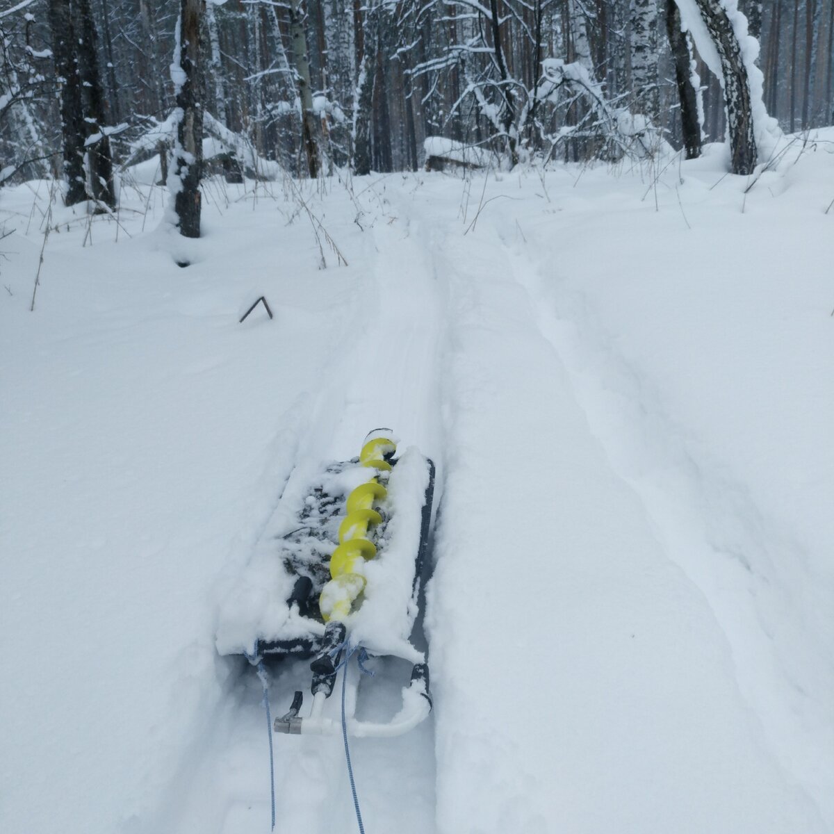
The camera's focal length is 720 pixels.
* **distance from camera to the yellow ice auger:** 192 cm
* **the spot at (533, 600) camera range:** 173 cm
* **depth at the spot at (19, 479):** 221 cm
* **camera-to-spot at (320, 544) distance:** 197 cm
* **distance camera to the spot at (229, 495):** 211 cm
